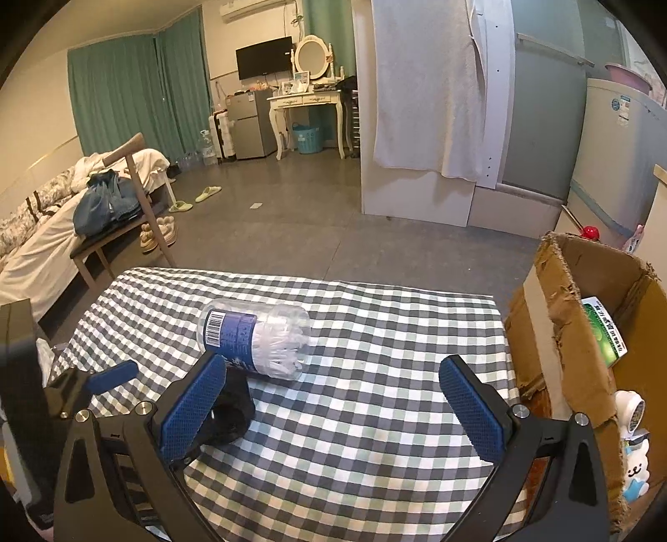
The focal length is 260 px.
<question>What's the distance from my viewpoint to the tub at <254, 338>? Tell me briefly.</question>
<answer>It's 18.3 cm away.</answer>
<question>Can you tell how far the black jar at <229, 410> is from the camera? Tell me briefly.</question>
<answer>Depth: 16.0 cm.</answer>
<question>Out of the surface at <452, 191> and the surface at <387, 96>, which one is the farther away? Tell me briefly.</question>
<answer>My answer is the surface at <452, 191>.</answer>
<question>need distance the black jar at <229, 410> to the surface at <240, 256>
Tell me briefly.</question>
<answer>About 117.3 cm, straight-line.</answer>
